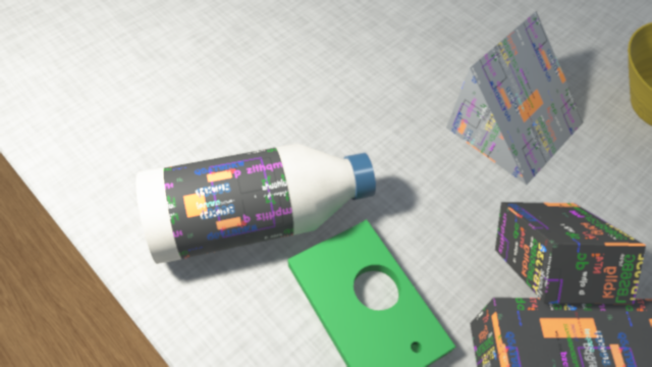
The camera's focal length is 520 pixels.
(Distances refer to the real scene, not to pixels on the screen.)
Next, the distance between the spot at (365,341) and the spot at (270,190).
10.4 cm
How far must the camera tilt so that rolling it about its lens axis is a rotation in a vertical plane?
57 degrees
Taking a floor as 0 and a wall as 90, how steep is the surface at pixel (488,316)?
90 degrees
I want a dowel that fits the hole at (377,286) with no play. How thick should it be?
3.0 cm
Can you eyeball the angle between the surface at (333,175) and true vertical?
54 degrees
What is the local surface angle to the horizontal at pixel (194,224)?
49 degrees
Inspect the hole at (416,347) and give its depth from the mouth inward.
0.6 cm
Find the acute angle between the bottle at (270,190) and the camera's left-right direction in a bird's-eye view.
15 degrees
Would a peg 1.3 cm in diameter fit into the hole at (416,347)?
nope
